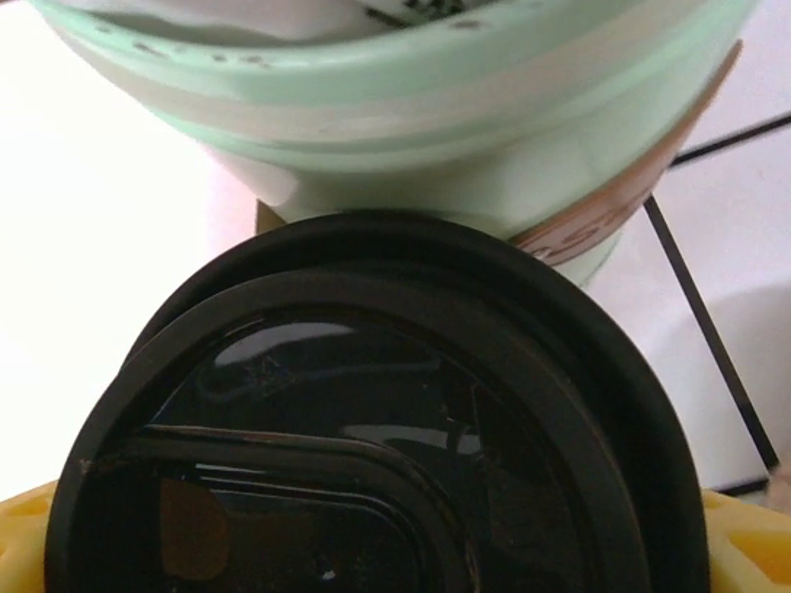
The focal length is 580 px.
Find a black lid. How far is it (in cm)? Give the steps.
Location: (377, 432)
Edge pixels: (83, 428), (679, 428)
Apparent span = 679 − 83 = 596 px
Actual span ≈ 7.4 cm
Depth = focal length × actual span / apparent span = 580 × 7.4 / 596 = 7.2 cm
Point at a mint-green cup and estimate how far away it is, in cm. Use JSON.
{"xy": [464, 128], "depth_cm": 7.4}
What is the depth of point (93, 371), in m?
0.20
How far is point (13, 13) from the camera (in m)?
0.23
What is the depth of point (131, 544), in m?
0.07
